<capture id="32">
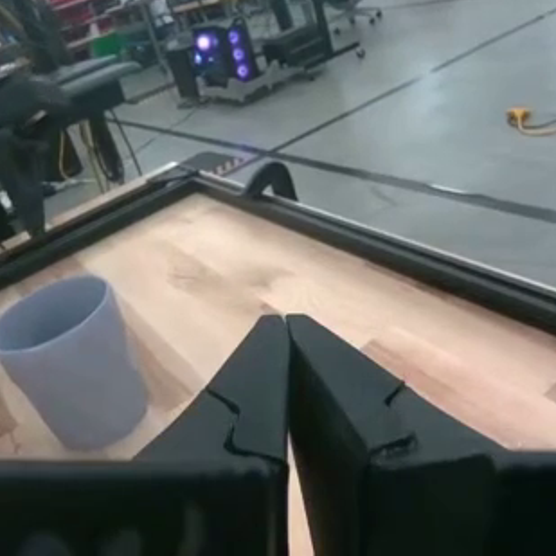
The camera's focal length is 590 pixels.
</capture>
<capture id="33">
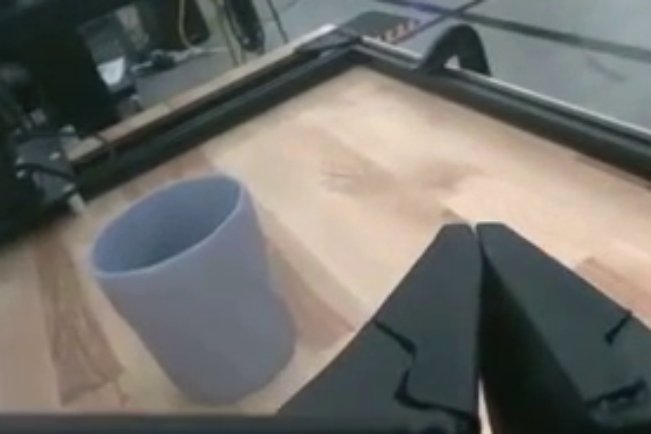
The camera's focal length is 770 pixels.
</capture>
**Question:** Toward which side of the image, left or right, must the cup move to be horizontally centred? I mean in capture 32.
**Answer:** right

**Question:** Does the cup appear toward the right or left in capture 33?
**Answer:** left

